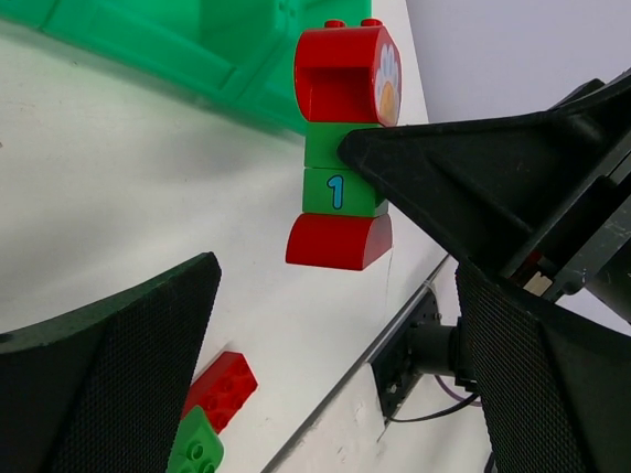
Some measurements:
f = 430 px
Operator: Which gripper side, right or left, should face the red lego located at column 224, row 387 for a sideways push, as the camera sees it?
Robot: left
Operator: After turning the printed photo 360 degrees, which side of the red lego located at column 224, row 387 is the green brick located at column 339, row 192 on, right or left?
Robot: right
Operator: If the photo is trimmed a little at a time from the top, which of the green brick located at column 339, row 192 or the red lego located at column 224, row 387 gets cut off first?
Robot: the green brick
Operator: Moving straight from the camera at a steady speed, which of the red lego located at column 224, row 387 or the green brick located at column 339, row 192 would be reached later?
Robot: the red lego
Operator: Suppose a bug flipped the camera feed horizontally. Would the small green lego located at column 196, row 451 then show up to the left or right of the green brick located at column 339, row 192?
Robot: right
